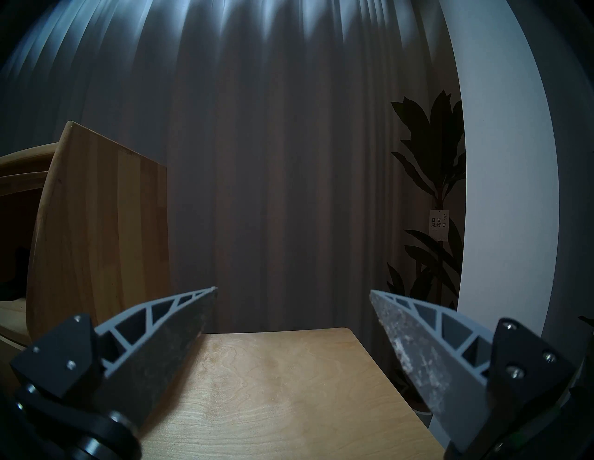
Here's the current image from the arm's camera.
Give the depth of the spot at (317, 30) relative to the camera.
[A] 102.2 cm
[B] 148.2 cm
[A]
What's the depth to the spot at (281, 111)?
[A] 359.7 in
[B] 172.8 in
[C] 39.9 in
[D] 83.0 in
[C]
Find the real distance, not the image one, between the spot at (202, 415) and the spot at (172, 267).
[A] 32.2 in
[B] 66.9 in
[A]
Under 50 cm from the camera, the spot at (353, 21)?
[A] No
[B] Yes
[A]
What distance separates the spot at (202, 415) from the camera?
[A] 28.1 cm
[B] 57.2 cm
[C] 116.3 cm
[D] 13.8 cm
[A]
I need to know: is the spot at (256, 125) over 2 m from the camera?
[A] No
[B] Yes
[A]
